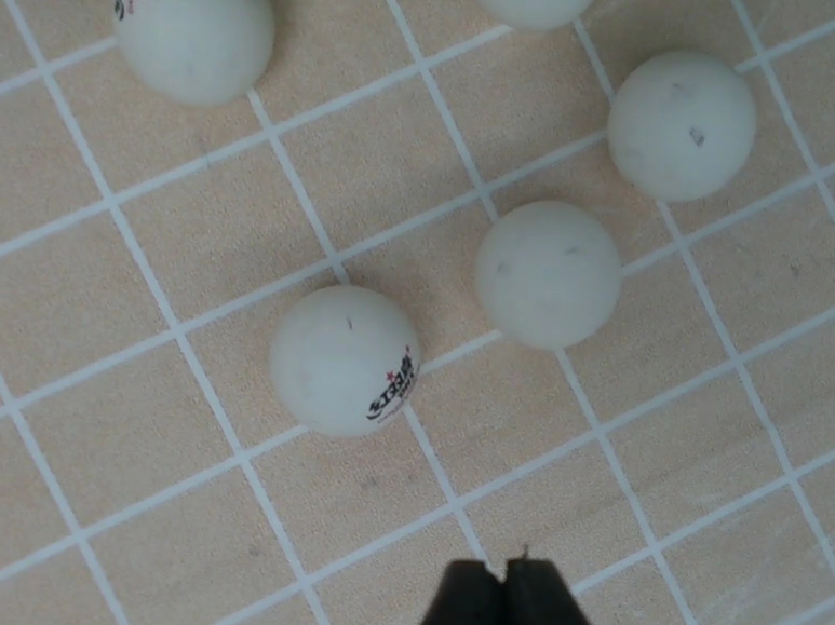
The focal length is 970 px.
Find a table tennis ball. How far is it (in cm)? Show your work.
Location: (683, 116)
Edges: (622, 86), (742, 166)
Span in pixels = √((742 - 622)² + (166 - 86)²) = 144 px
Actual span ≈ 3.9 cm
Depth = focal length × actual span / span in pixels = 970 × 3.9 / 144 = 26.3 cm
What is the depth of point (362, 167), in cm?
28.0
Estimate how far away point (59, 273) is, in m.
0.268
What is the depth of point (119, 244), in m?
0.270
